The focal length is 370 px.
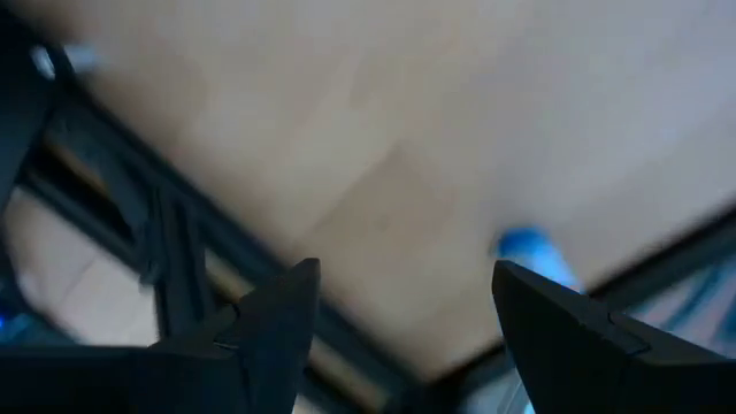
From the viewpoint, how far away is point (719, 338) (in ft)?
0.726

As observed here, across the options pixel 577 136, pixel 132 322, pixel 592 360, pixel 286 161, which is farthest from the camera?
pixel 132 322

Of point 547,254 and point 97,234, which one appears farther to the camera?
point 97,234

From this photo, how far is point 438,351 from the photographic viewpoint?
10.06 inches

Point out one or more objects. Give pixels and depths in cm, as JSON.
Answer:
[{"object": "small blue-capped bottle", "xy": [529, 244], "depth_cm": 20.0}]

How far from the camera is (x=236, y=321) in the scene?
6.7 cm

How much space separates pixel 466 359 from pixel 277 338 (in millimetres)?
215

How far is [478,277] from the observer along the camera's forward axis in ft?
0.747

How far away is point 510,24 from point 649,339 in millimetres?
154

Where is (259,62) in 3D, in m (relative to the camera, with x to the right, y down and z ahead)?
(-0.058, -0.077, 0.194)

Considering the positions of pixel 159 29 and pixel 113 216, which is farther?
pixel 113 216

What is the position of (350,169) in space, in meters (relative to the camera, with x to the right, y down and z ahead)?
(-0.012, -0.023, 0.211)

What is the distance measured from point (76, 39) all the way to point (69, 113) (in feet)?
0.136

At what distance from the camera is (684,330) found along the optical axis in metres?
0.222

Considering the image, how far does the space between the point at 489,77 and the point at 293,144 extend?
0.356 feet

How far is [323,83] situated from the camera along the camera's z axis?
193mm

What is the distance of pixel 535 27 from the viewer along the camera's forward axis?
0.170 meters

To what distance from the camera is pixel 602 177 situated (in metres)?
0.193
